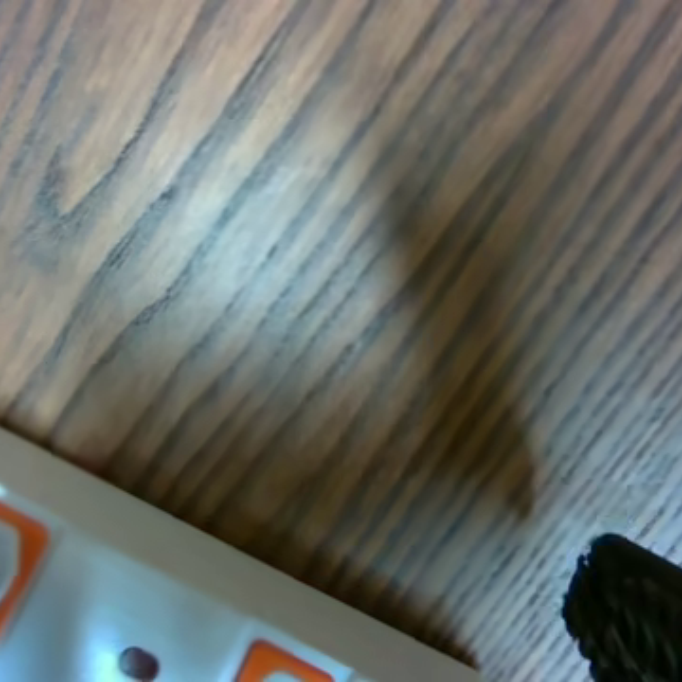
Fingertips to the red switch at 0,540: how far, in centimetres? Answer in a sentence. The gap between the jaw tips and the red switch at 0,540 is about 4.9cm.
